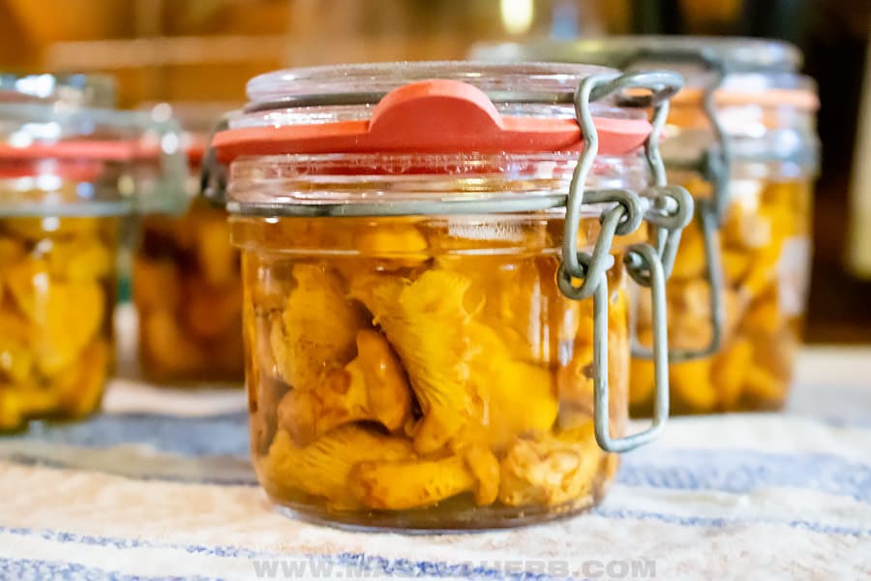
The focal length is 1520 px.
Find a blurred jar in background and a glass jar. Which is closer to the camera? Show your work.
Blurred jar in background: at (733, 211), depth ≈ 41.4 cm
Glass jar: at (436, 290), depth ≈ 30.3 cm
Comparison: 30.3 < 41.4
Closer to the camera: glass jar
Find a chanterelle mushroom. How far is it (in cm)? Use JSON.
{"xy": [429, 348], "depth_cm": 30.4}
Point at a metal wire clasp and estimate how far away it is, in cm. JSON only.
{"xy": [621, 223], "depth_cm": 30.7}
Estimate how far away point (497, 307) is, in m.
0.308
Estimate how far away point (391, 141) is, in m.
0.300
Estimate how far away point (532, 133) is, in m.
0.298
